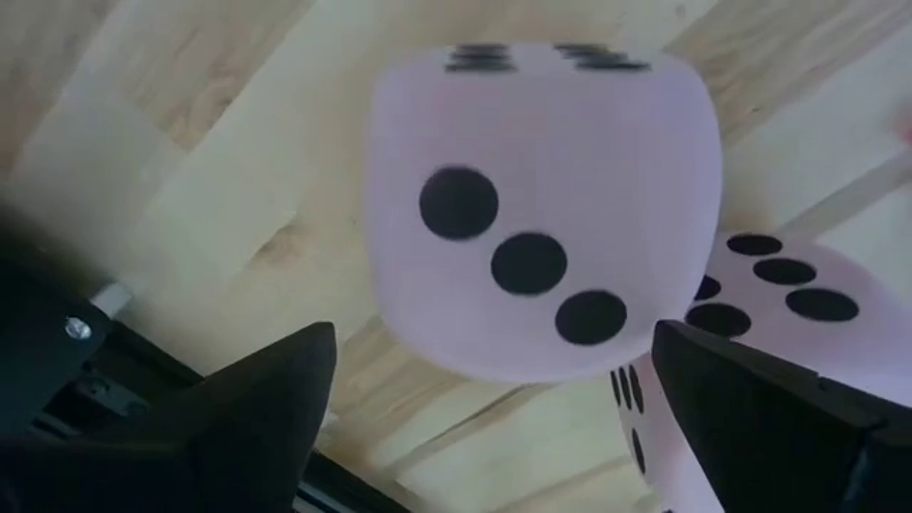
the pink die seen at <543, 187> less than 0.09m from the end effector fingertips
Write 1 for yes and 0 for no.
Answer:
1
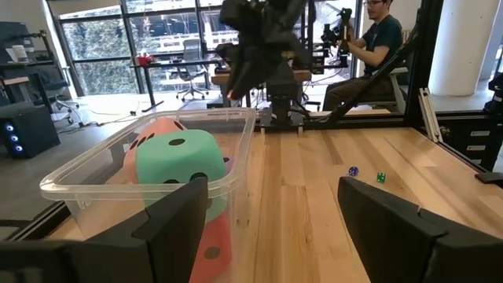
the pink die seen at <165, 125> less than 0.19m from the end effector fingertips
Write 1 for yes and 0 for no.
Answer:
0
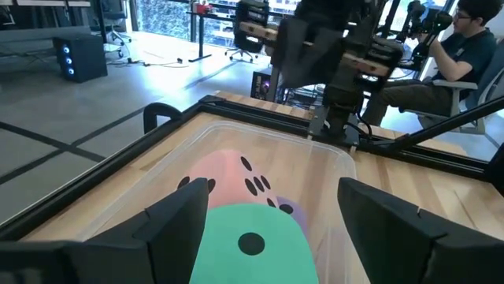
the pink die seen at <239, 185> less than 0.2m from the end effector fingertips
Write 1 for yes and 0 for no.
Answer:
1
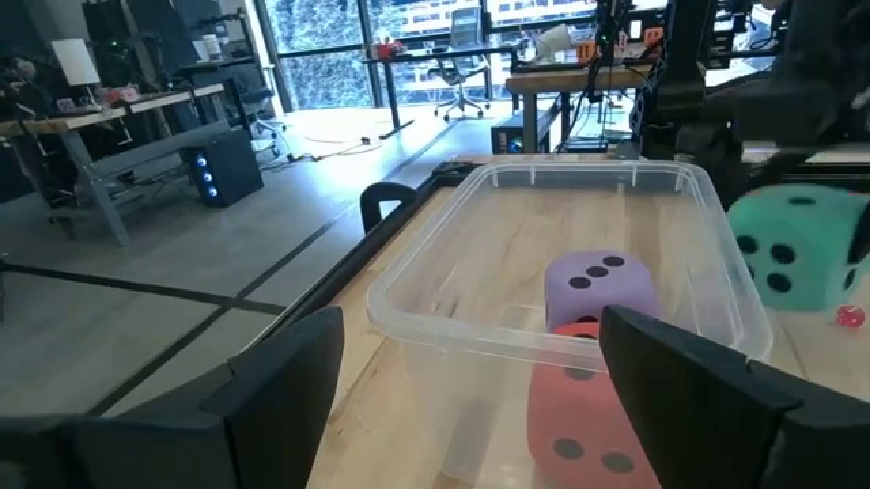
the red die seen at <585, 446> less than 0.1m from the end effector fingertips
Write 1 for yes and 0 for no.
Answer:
0
